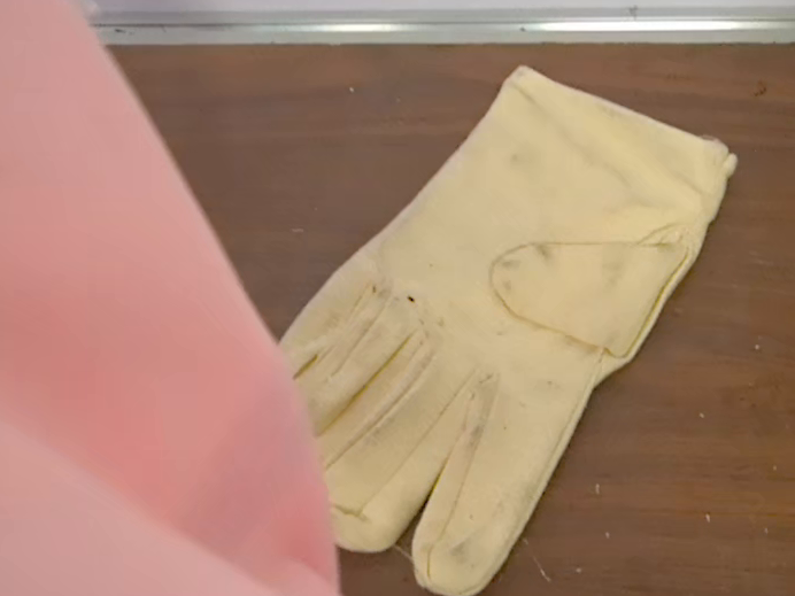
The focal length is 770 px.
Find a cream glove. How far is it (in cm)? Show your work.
Location: (453, 347)
Edge pixels: (370, 243), (596, 385)
Span in the image = √((596 - 370)² + (385 - 243)²) = 267 px
True span ≈ 12.4 cm
Depth = focal length · true span / span in the image = 770 · 12.4 / 267 = 35.8 cm
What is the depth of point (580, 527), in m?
0.30
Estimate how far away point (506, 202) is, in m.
0.38
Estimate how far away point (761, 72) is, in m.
0.44
